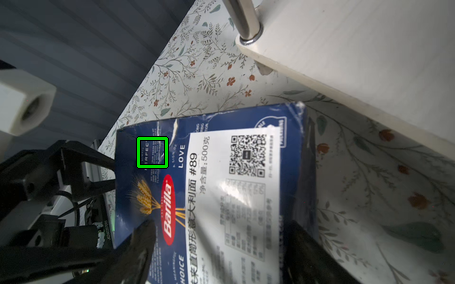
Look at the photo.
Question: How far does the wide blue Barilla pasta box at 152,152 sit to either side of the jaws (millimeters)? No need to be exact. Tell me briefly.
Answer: Around 59 mm to the left.

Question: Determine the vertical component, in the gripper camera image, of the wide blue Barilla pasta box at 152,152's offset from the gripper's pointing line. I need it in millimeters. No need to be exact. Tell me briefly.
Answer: Around 12 mm up, I think.

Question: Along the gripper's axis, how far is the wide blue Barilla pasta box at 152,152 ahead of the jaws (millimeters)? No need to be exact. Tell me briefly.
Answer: 63 mm.

